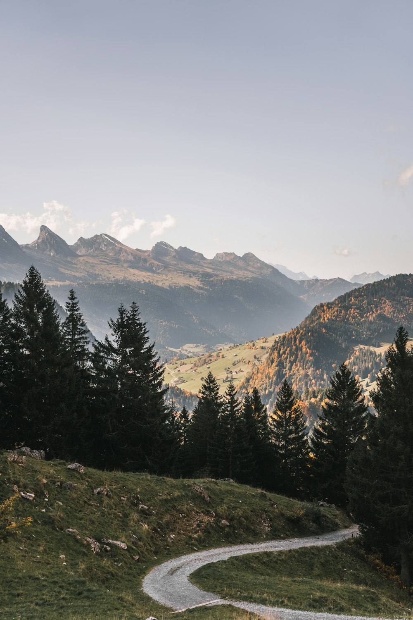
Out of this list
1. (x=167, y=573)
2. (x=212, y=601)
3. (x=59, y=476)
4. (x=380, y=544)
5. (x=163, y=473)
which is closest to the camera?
(x=212, y=601)

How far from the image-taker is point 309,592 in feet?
70.7

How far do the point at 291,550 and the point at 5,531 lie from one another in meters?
22.0

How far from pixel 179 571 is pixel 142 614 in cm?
821

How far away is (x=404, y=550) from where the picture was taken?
109 ft

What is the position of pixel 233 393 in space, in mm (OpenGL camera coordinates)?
(4366, -13707, -66750)

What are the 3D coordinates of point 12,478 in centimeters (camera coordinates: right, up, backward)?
(-1178, -1018, -2469)

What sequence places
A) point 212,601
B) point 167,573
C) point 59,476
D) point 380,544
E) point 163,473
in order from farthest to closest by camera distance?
point 163,473
point 380,544
point 59,476
point 167,573
point 212,601

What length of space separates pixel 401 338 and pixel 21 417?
37890mm

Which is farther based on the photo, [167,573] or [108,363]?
[108,363]

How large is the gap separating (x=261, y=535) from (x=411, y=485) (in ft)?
43.4

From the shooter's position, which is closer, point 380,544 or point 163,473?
point 380,544

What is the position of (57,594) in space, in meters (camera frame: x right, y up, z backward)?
(-6.11, -11.66, -16.67)

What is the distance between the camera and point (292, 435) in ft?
222

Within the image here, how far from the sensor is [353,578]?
30.5 meters

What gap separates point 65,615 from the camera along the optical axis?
14750mm

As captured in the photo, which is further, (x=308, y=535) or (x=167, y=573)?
(x=308, y=535)

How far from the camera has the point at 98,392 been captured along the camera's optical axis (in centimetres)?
4622

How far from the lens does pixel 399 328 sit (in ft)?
136

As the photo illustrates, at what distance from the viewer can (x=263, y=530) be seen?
3512cm

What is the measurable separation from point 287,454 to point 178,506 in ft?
120

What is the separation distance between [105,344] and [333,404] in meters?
35.5

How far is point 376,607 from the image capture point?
21359 millimetres
